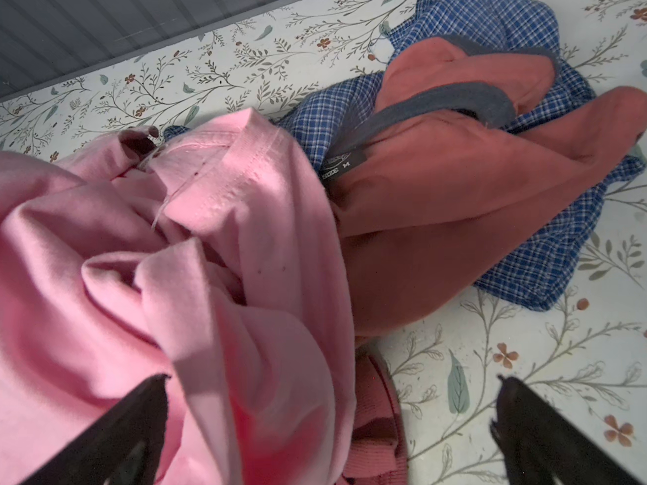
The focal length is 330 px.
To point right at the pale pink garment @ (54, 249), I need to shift 104 millimetres left and 17 millimetres up.
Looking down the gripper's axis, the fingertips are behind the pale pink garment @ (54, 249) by 45 millimetres.
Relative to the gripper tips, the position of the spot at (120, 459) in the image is lower.
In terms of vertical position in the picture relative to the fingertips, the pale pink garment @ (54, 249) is further up.
